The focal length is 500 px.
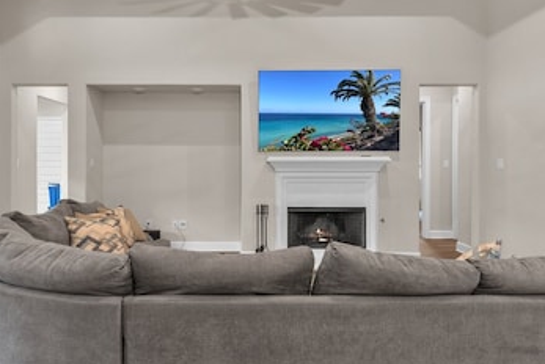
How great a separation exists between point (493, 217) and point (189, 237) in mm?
3693

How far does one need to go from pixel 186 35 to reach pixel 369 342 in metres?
4.82

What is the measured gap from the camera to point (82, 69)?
587 cm

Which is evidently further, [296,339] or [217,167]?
[217,167]

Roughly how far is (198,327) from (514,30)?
16.5 feet

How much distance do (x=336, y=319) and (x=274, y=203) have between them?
420 centimetres

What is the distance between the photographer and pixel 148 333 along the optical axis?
1811 millimetres

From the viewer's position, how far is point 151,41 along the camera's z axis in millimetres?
5856

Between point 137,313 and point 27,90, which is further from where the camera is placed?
point 27,90

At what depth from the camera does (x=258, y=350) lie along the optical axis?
1847 mm

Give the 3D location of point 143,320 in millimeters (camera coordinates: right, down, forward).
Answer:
(-467, 502, 1807)

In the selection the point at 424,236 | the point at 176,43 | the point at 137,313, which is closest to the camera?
the point at 137,313

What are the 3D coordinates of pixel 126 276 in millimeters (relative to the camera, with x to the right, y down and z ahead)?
(-540, 350, 1835)

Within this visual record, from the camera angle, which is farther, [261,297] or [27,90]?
[27,90]

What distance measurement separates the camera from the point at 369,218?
6.03 m

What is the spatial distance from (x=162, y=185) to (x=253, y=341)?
16.0ft

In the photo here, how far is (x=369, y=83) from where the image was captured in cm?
598

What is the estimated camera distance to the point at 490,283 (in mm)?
1939

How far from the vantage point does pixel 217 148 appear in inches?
257

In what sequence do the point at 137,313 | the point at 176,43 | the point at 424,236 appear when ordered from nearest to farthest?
1. the point at 137,313
2. the point at 176,43
3. the point at 424,236

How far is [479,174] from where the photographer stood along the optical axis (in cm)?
616

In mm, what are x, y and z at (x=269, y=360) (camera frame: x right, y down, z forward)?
(-14, 649, 1851)

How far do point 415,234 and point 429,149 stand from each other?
231cm
